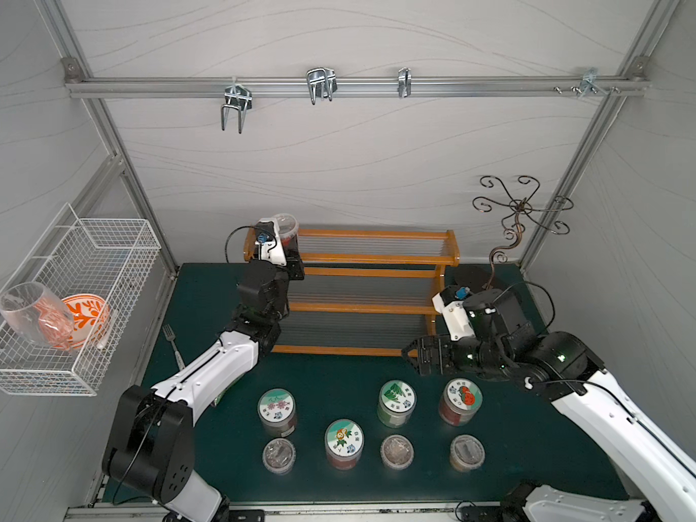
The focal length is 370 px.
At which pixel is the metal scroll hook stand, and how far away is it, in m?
(522, 210), 0.930 m
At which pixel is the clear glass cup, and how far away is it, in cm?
(29, 308), 48.8 cm
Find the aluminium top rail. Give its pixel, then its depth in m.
(76, 86), 0.790 m
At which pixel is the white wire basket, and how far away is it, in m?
(51, 328), 0.567 m
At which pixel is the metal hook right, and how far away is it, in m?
(590, 82), 0.789 m
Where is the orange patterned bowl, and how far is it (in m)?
(91, 313), 0.692 m
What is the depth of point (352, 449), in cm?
77.4
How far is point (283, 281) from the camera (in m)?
0.713
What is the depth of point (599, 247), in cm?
92.1
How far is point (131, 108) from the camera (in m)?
0.883
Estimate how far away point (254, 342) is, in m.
0.613
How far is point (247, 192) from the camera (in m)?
1.091
